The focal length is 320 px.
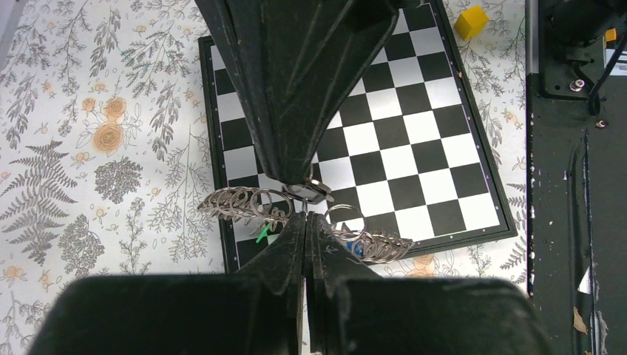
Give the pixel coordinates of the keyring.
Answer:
(236, 203)

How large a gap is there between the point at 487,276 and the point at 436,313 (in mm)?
375

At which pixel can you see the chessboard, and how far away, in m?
[414, 126], 0.367 m

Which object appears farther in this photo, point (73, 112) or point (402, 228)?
point (73, 112)

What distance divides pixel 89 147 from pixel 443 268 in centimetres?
46.0

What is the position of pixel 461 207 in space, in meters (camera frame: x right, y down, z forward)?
(0.160, 0.029, 0.345)

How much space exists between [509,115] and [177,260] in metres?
0.43

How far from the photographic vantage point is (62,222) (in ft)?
1.27

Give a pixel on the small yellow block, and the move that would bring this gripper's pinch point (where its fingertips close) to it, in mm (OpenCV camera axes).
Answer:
(471, 22), offset (194, -213, 238)

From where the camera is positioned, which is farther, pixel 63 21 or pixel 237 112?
pixel 63 21

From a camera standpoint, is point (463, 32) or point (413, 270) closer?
point (413, 270)

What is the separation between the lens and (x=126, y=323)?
0.100 feet

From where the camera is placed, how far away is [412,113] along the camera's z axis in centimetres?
37.0

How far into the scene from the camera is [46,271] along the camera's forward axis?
0.38 meters

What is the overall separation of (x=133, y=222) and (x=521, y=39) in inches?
21.25

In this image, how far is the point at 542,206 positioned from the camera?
0.36m

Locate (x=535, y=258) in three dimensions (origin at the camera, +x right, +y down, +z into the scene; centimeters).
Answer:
(24.5, 8.6, 34.9)

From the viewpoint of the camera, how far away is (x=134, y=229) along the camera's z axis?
38.1 centimetres

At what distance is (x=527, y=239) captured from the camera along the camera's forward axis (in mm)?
354

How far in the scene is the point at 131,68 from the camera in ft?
1.41
